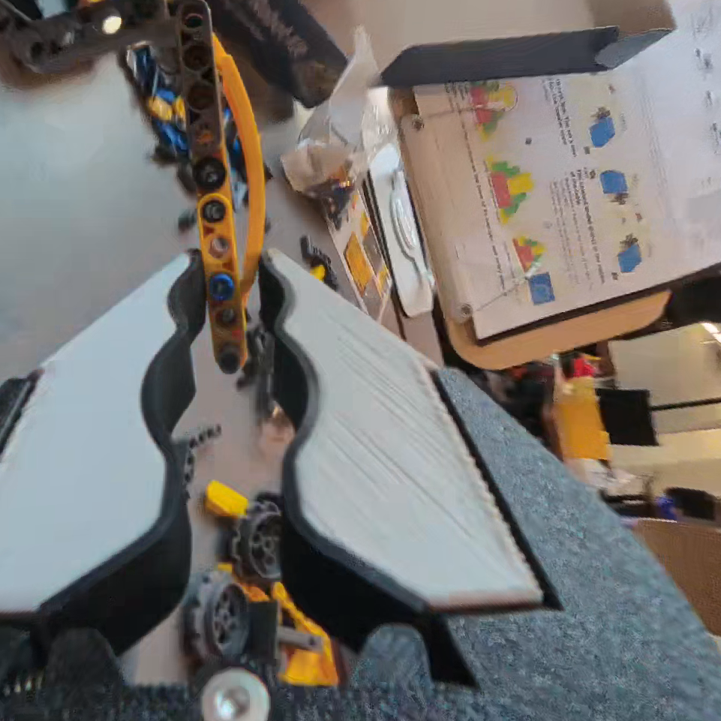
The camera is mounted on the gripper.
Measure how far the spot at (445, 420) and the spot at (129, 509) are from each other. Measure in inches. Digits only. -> 1.8
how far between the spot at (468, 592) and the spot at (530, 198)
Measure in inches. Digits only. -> 24.9
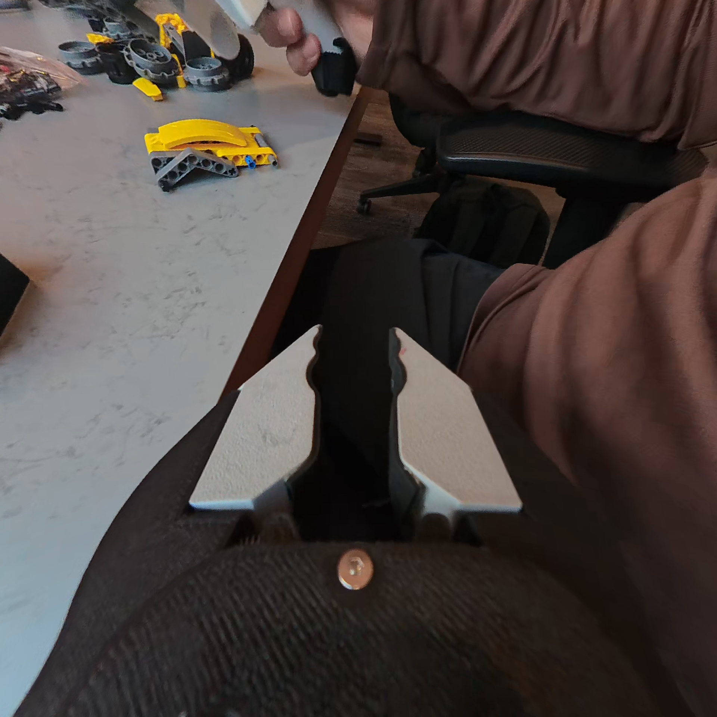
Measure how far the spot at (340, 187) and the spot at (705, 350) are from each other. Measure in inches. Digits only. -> 59.8
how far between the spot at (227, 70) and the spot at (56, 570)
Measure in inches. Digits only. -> 14.9
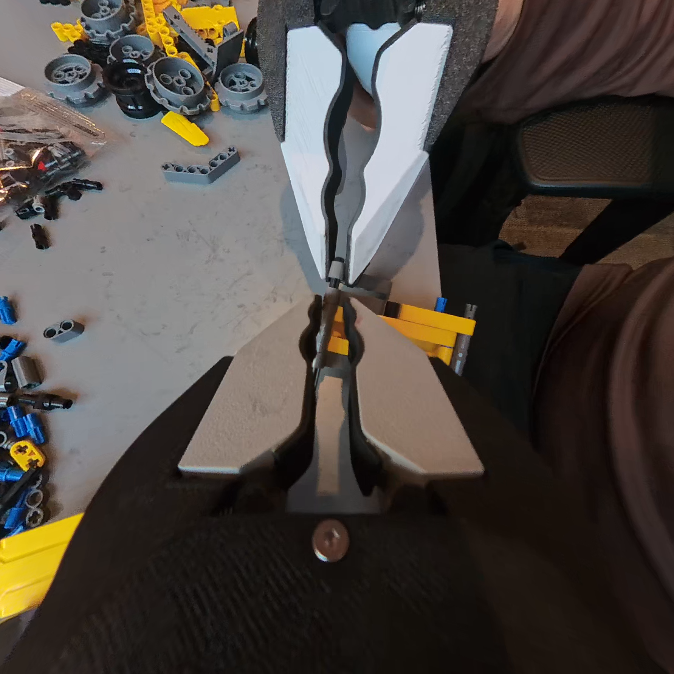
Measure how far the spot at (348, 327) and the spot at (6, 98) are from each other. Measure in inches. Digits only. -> 11.1
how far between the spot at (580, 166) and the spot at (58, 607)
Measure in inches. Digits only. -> 13.1
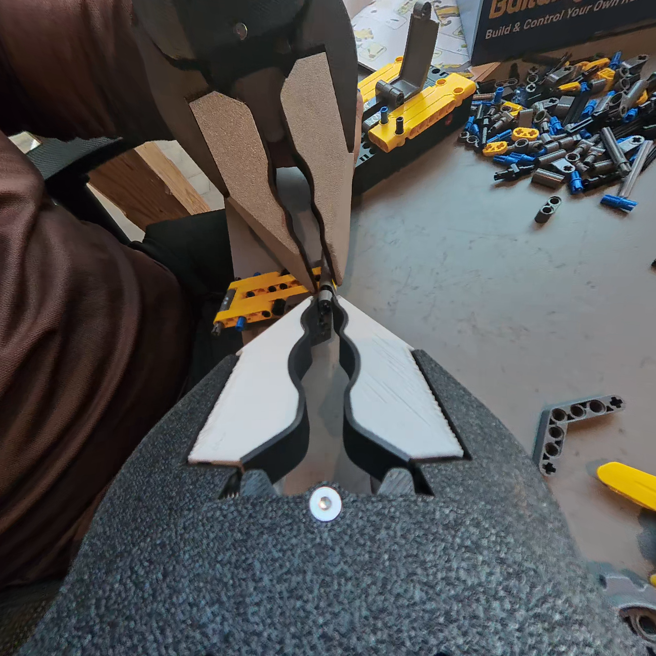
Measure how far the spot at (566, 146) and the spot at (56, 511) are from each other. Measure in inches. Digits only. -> 18.2
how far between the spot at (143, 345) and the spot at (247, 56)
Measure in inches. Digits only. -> 9.3
